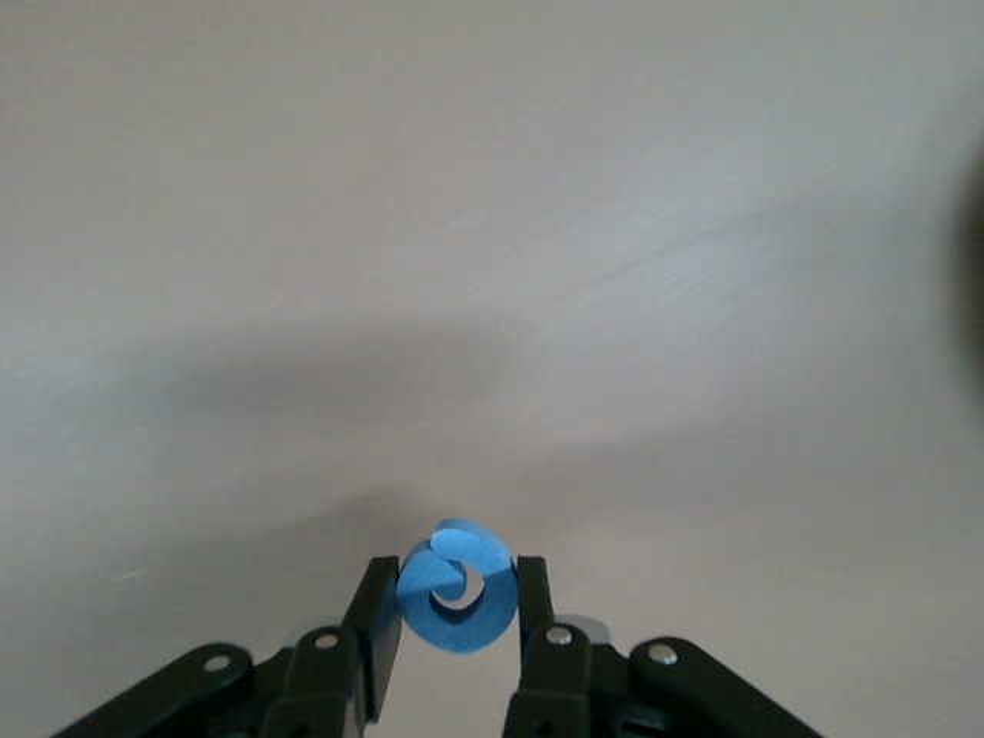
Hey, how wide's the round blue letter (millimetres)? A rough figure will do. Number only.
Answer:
31
